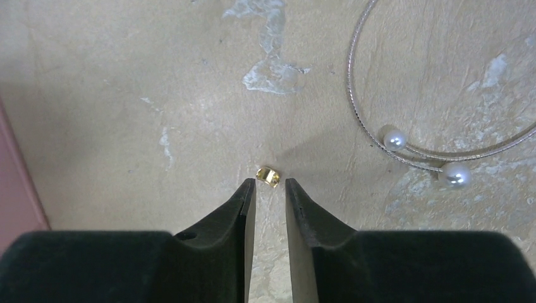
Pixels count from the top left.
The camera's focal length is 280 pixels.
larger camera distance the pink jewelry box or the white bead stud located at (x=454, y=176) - The pink jewelry box
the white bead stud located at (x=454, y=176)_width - 17 mm
